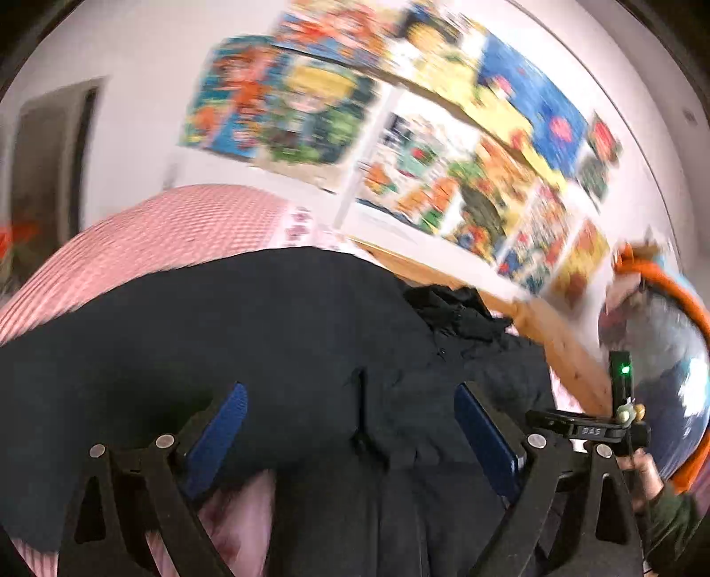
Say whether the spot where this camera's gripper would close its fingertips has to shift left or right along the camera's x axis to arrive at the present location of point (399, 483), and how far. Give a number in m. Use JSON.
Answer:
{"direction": "right", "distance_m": 0.040}

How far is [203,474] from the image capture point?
66mm

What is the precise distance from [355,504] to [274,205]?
0.404m

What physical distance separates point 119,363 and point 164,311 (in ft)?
0.182

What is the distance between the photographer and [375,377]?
298 millimetres

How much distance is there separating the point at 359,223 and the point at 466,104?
0.498m

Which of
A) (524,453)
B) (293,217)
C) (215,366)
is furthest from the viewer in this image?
(293,217)

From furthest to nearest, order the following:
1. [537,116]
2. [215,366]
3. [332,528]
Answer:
[537,116] > [215,366] > [332,528]

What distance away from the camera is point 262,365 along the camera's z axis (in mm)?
196

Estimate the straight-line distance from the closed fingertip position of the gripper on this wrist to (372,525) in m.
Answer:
0.117

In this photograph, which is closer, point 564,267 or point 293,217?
point 293,217

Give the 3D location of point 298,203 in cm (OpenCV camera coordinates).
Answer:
(-15.0, -30.0, 73.3)

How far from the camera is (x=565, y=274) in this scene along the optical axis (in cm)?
89.3

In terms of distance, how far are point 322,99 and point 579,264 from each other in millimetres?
1171

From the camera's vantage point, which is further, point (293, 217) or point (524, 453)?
point (293, 217)

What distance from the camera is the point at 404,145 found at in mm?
655

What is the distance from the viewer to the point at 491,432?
75mm

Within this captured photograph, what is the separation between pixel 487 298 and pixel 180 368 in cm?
92.1

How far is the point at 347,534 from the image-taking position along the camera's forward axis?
0.137 meters

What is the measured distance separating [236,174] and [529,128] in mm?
926

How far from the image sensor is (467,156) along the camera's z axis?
2.192 feet

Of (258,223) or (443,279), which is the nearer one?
(258,223)

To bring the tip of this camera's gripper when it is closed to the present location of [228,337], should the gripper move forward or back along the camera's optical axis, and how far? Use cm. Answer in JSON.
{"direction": "forward", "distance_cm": 6.3}

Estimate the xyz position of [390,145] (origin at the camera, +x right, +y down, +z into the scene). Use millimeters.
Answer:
(108, -452, 654)

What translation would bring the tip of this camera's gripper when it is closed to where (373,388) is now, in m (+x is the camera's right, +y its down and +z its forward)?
(0.025, 0.050, 0.154)

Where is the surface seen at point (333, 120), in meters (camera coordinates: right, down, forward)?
(-0.048, -0.506, 0.611)

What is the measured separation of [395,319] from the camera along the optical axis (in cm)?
40.9
